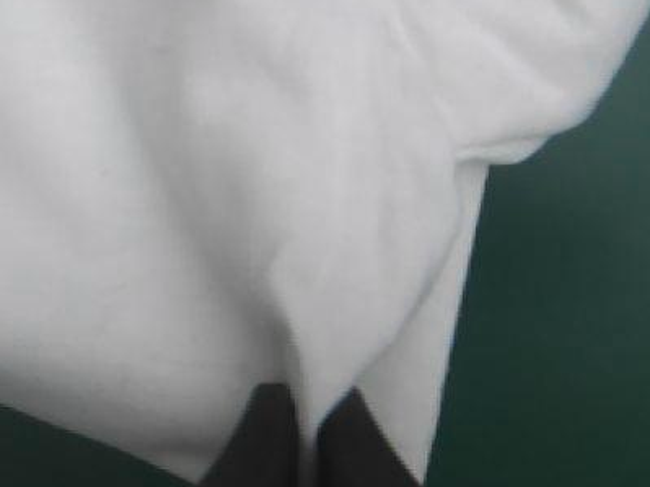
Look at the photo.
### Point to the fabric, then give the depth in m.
(139, 140), 0.15 m

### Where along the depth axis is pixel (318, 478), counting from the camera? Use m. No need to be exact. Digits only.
0.10

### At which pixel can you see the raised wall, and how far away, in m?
not in view

